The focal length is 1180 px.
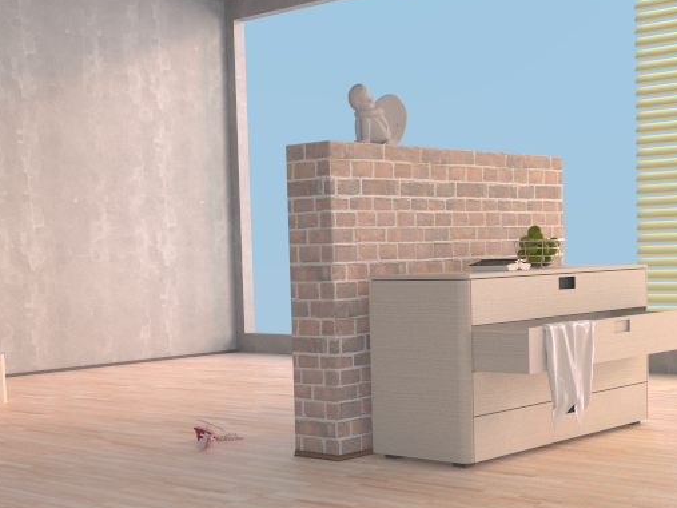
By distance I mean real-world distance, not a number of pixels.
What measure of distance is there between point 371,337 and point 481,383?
1.37ft

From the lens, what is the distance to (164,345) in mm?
8015

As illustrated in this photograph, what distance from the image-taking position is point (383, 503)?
10.6 ft

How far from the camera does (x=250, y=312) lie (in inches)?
334

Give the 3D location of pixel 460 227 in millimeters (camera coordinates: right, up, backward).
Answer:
(450, 94, -4417)

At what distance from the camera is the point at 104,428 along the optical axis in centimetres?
483

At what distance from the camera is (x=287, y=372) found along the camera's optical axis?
22.7ft

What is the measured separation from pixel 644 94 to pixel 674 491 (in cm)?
347

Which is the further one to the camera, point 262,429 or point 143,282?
point 143,282

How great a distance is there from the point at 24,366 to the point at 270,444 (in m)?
3.37

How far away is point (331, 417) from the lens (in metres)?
3.92

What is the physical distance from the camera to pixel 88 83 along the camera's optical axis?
763 centimetres

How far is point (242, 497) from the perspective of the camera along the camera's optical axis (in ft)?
11.0

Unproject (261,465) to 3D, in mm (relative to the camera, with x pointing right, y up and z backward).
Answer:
(-255, -697, -3857)

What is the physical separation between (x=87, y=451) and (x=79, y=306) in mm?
3365

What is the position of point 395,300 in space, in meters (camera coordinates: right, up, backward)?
(0.19, -0.15, -3.86)

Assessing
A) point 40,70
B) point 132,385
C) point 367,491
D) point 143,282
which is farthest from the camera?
point 143,282

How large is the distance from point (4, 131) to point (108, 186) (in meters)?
0.81

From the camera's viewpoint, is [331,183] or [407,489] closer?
[407,489]

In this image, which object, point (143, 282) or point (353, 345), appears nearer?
point (353, 345)

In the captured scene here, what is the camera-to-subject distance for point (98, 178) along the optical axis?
7659 mm

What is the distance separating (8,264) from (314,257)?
373 centimetres

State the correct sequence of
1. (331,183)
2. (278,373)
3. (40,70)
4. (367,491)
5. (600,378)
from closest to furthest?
(367,491), (331,183), (600,378), (278,373), (40,70)
